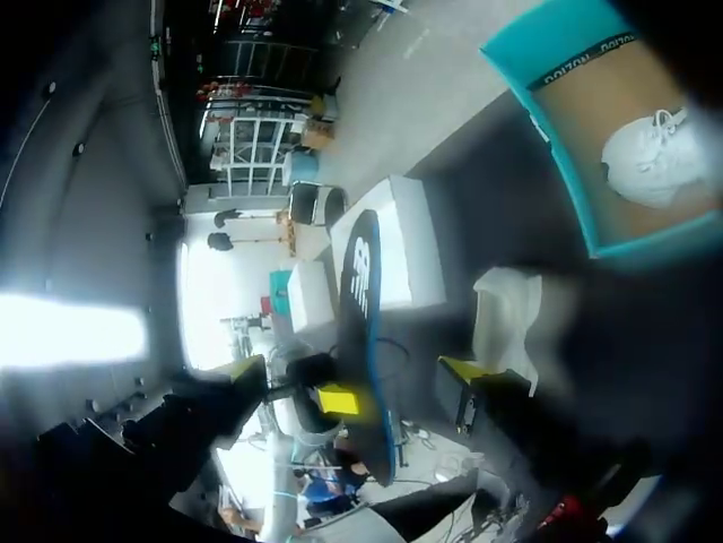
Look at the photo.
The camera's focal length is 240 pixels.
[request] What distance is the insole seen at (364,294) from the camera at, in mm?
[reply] approx. 164 mm
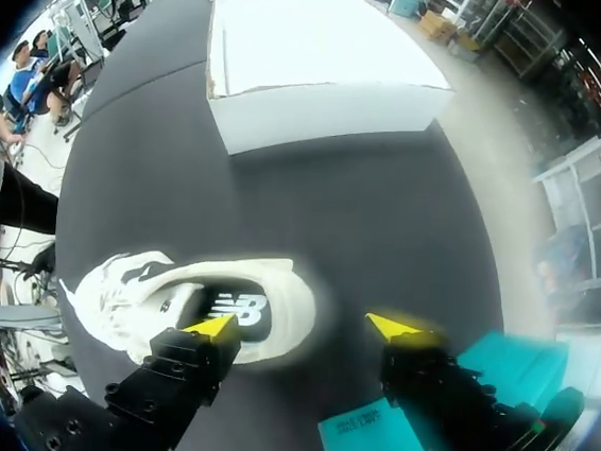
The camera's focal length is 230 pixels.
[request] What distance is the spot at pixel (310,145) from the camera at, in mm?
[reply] approx. 269 mm
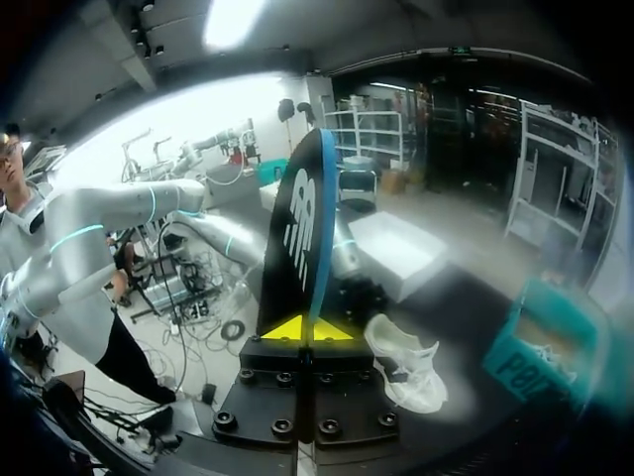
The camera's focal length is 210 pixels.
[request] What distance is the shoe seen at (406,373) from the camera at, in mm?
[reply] approx. 337 mm
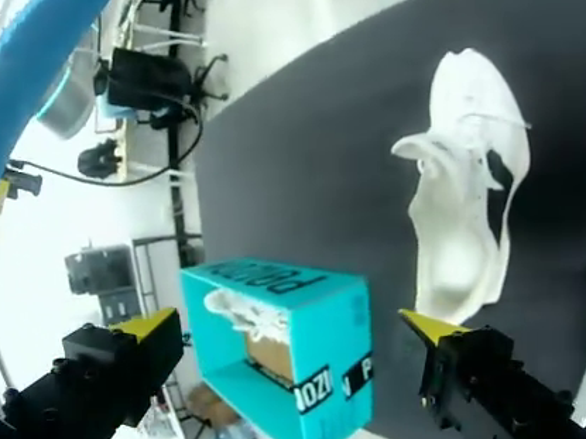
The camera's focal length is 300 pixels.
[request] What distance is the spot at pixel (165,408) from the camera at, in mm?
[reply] approx. 2531 mm
